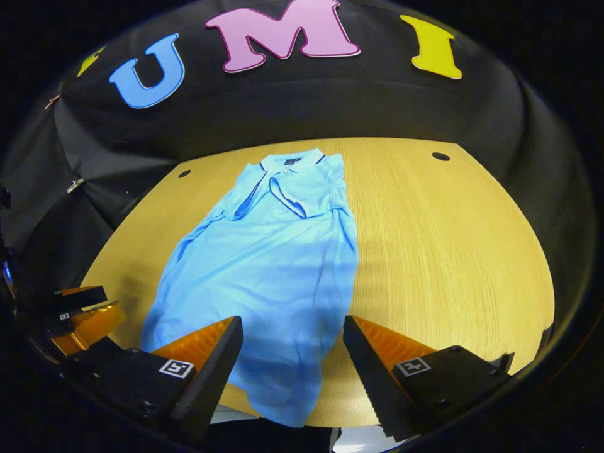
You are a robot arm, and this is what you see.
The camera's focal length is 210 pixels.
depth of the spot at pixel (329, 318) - 8.3 inches
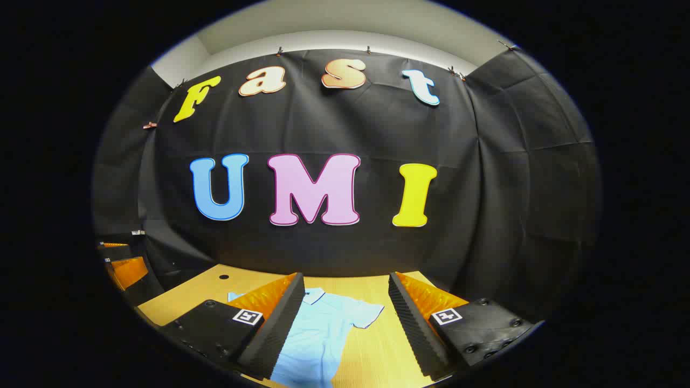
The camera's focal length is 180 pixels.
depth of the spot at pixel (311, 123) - 24.9 inches
